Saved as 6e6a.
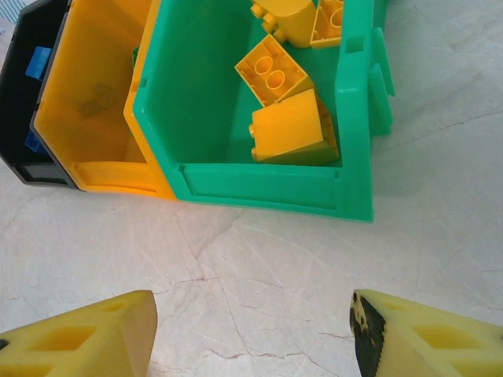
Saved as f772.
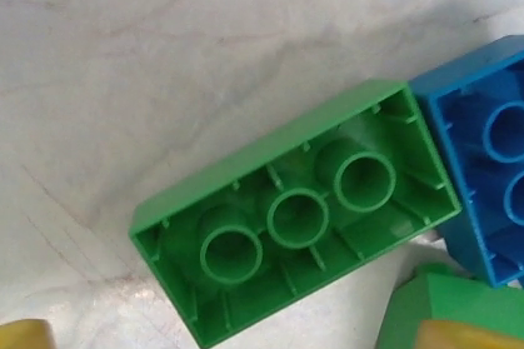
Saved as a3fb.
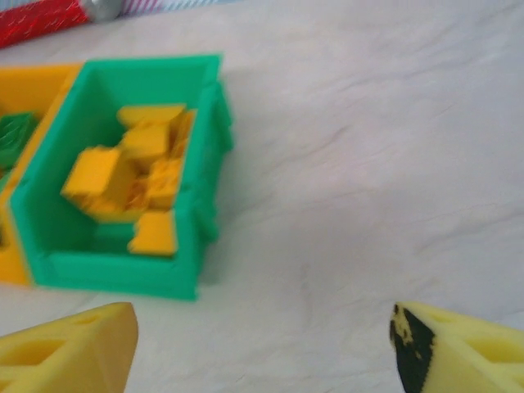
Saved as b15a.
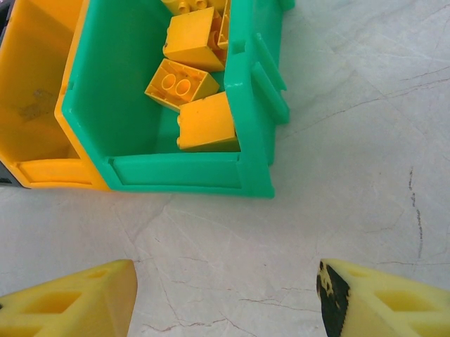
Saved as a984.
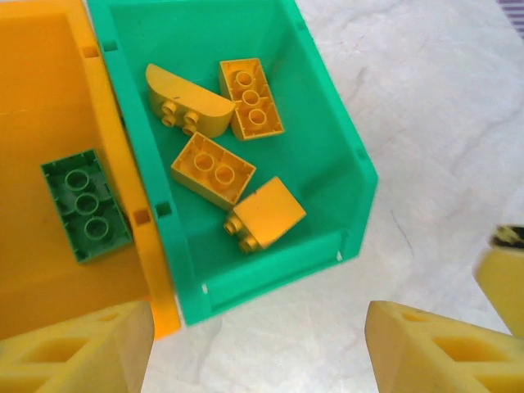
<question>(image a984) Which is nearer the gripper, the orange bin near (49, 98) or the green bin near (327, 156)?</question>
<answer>The green bin, it's closer.</answer>
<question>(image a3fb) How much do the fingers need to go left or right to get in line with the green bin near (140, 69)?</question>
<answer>10.1 cm to the left, roughly.</answer>
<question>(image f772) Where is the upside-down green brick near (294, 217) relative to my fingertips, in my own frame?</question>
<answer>1.4 cm to the right, 1.2 cm up and 2.7 cm forward.</answer>
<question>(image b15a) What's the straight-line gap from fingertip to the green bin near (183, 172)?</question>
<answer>The fingertips are 8.1 cm from the green bin near (183, 172).</answer>
